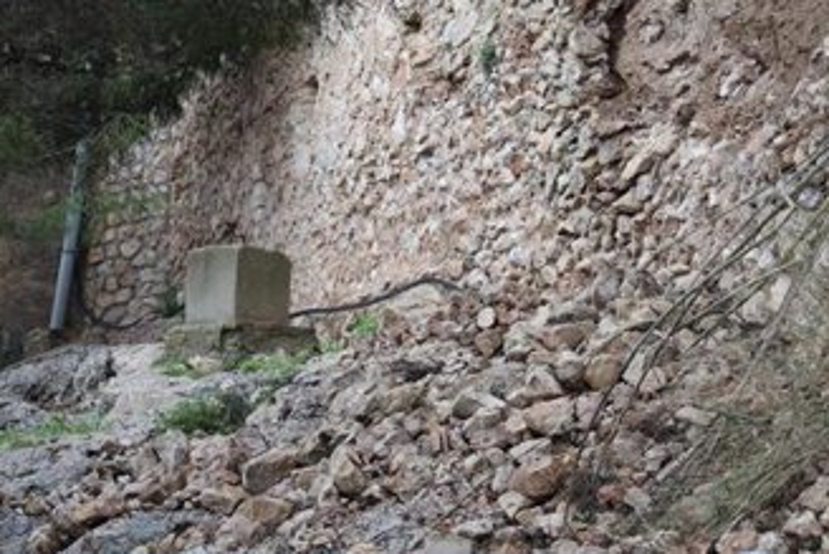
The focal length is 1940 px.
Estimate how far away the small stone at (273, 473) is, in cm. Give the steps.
Edges: (240, 482), (298, 457)
Real size ≈ 20.6 cm
Apparent size = √((298 − 240)² + (482 − 457)²) = 63 px
Distance = focal length × real size ÷ apparent size = 1940 × 20.6 ÷ 63 = 634.3 cm
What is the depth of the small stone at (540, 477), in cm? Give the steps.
Edges: (510, 478), (568, 477)
Real size ≈ 16.6 cm
Apparent size = √((568 − 510)² + (478 − 477)²) = 58 px
Distance = focal length × real size ÷ apparent size = 1940 × 16.6 ÷ 58 = 555.2 cm
